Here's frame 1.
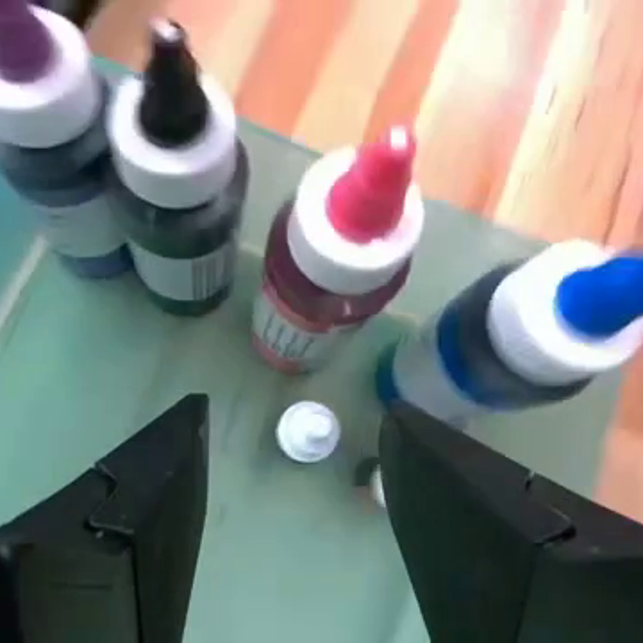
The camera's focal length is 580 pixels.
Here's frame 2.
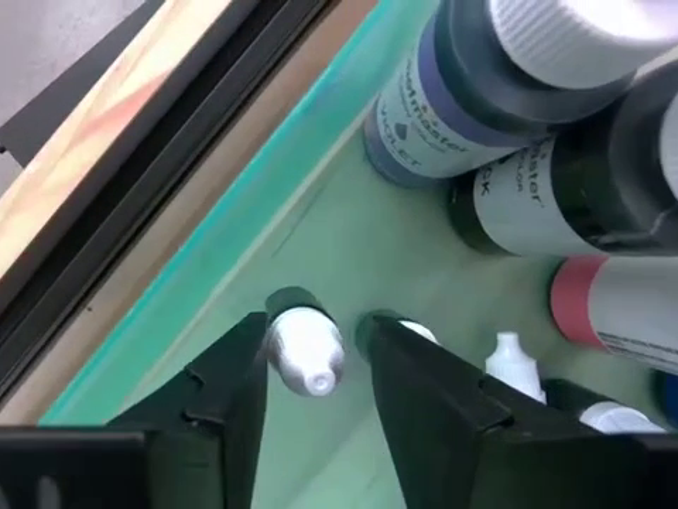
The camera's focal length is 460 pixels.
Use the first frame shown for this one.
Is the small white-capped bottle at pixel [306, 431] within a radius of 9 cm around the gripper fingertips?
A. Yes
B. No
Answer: A. Yes
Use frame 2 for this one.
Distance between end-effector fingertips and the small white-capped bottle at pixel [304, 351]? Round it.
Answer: 1 cm
